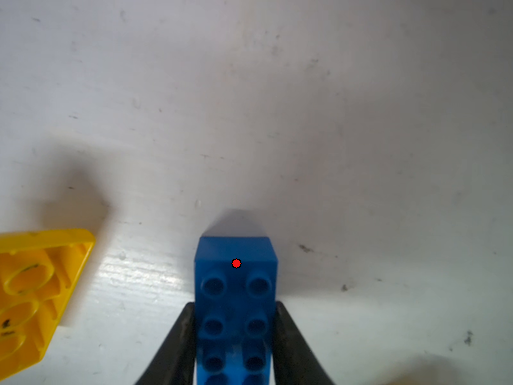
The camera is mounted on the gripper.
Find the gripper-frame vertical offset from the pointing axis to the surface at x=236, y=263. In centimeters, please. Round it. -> up 3 cm
